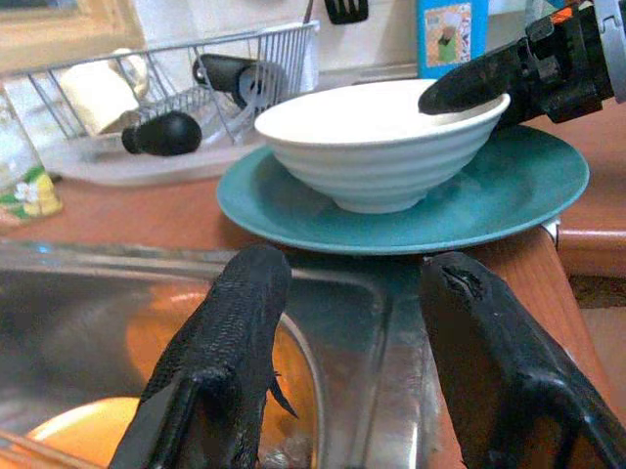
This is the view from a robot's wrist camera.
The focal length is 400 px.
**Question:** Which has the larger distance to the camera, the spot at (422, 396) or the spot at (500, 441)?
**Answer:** spot at (422, 396)

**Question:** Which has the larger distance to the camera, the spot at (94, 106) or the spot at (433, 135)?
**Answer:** spot at (94, 106)

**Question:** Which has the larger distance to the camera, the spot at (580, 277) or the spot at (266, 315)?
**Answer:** spot at (580, 277)

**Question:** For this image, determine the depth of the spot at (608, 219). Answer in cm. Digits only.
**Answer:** 24.2

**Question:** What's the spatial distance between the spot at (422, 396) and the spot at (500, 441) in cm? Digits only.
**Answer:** 8.8

